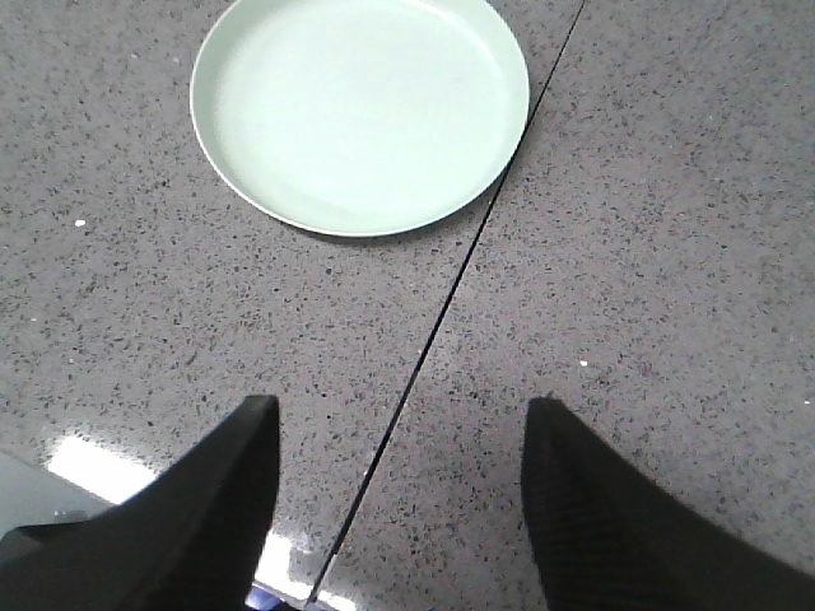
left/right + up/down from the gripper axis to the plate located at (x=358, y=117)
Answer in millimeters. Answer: It's 25 mm left and 30 mm up in the gripper's frame.
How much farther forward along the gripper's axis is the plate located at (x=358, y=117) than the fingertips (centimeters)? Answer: 27.2 cm from the fingertips.
